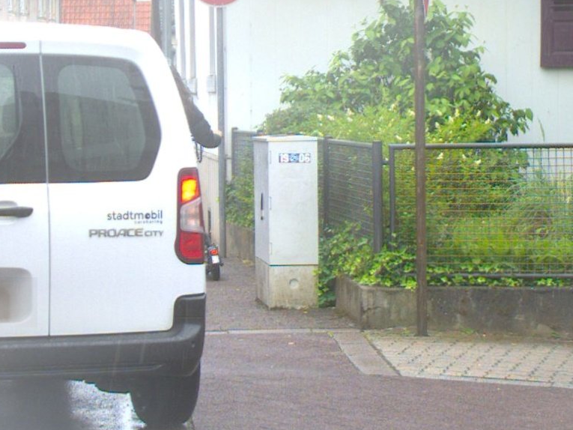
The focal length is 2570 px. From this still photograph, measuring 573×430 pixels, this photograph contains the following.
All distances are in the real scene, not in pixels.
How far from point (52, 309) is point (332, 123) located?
9907 millimetres

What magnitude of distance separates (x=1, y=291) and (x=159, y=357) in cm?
71

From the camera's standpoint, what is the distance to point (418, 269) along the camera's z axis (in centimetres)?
1537

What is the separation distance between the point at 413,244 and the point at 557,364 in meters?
1.61

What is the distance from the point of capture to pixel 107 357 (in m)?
10.6

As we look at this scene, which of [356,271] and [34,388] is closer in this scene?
[34,388]

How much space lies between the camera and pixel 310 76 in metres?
24.5

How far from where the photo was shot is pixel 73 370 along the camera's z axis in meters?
10.6

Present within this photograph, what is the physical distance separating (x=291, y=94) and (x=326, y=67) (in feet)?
1.36

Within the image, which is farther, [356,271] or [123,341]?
[356,271]

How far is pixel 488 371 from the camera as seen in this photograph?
543 inches

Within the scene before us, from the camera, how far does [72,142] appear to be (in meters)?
10.6

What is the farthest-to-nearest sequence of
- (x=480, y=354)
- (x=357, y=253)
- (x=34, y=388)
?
(x=357, y=253) → (x=480, y=354) → (x=34, y=388)

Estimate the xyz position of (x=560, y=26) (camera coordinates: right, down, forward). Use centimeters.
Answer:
(263, -179, 2474)

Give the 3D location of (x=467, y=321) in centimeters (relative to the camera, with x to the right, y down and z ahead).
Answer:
(106, 63, 1524)

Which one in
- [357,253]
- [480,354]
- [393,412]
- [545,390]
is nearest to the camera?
[393,412]

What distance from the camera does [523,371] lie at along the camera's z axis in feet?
45.3

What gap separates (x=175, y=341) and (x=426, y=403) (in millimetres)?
2127

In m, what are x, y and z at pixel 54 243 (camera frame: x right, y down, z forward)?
(-0.96, 0.12, 10.54)

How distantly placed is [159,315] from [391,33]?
13.0 metres

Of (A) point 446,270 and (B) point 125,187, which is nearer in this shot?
(B) point 125,187

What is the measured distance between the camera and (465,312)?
601 inches

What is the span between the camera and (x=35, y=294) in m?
10.5
